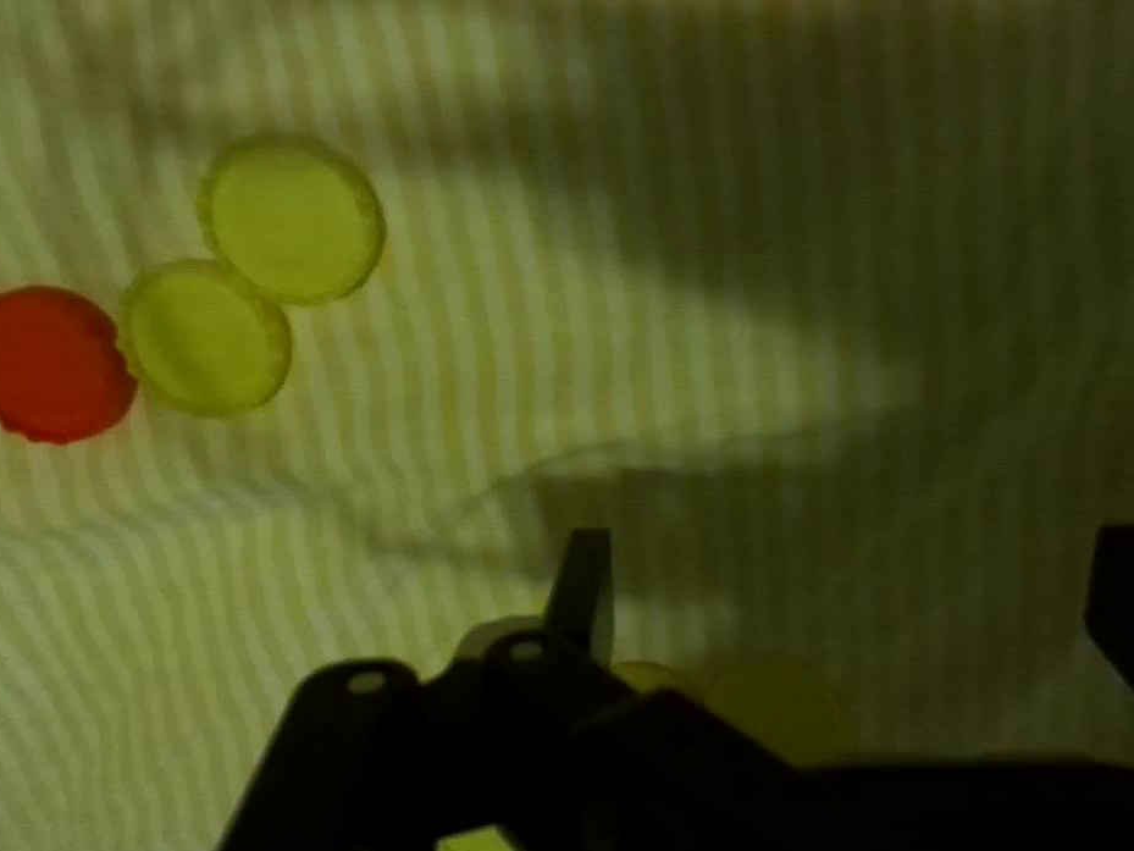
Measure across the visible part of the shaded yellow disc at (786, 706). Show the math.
Actual size ≈ 3.5 cm
Opposite edges: (729, 669), (850, 749)
Size in pixels = √((850 − 729)² + (749 − 669)²) = 145 px
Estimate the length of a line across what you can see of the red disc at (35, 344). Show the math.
Actual size ≈ 3.2 cm
Opposite edges: (15, 290), (72, 440)
Size in pixels = √((72 − 15)² + (440 − 290)²) = 160 px
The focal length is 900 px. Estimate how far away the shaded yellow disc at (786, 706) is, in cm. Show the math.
Distance from the camera = focal length × actual size / size in pixels = 900 × 3.5 / 145 = 21.7 cm
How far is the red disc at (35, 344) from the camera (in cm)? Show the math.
Distance from the camera = focal length × actual size / size in pixels = 900 × 3.2 / 160 = 18.0 cm
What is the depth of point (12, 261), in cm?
18.2
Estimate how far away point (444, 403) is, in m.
0.188
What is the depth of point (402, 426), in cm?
19.1
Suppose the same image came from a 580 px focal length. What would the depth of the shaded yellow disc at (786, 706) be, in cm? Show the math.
Distance from the camera = focal length × actual size / size in pixels = 580 × 3.5 / 145 = 14.0 cm
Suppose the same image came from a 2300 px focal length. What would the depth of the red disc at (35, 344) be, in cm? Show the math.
Distance from the camera = focal length × actual size / size in pixels = 2300 × 3.2 / 160 = 46.0 cm
